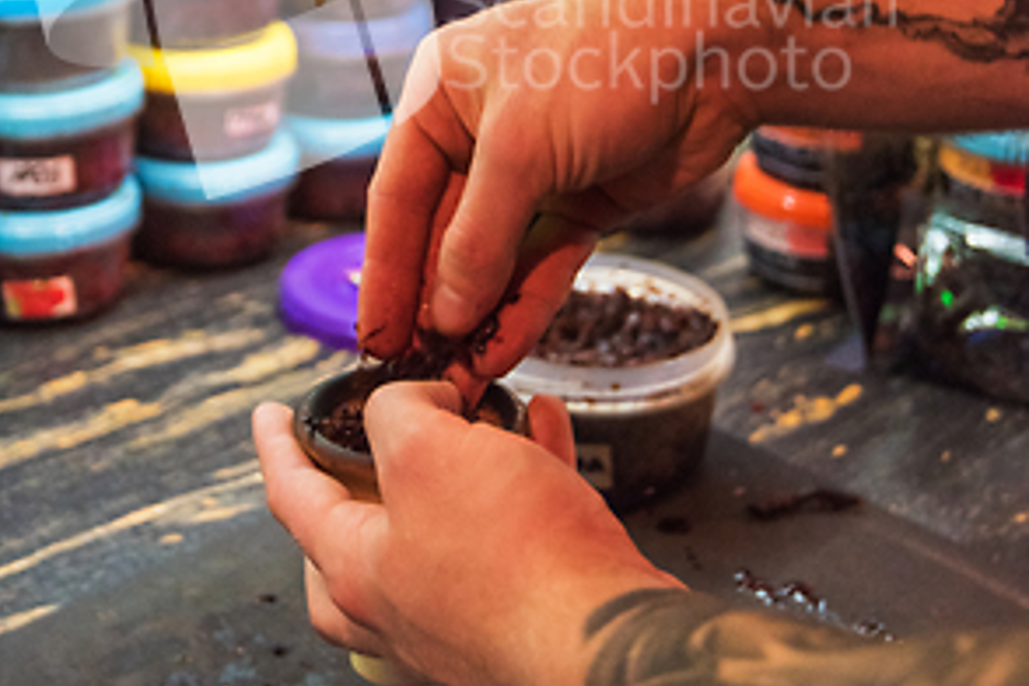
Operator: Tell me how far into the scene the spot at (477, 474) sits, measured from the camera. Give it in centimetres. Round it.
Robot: 83 centimeters.
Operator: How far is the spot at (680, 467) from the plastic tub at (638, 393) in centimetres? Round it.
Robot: 5 centimeters.
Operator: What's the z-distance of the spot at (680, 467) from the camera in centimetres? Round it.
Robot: 119 centimeters.
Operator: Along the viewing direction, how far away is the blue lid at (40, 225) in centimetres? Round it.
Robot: 132 centimeters.
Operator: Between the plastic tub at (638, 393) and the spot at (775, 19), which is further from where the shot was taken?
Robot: The plastic tub at (638, 393).
